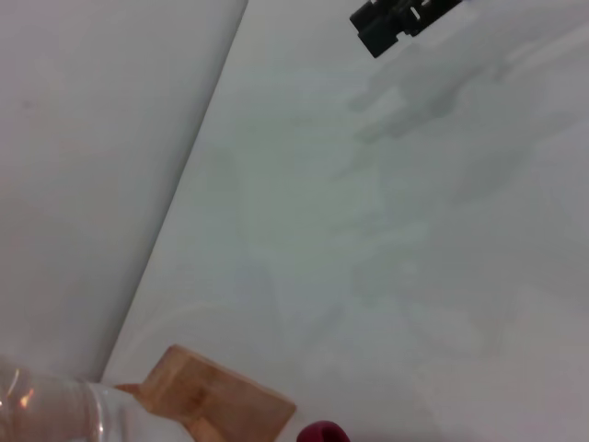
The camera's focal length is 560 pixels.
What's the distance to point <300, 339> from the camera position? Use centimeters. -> 40.2 centimeters.
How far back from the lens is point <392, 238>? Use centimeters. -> 40.6 centimeters.
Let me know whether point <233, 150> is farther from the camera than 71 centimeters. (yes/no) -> No.
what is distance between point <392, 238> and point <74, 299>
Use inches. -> 9.9 inches.
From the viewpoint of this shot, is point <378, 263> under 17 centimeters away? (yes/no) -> No.
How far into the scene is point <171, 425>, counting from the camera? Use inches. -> 10.9 inches.
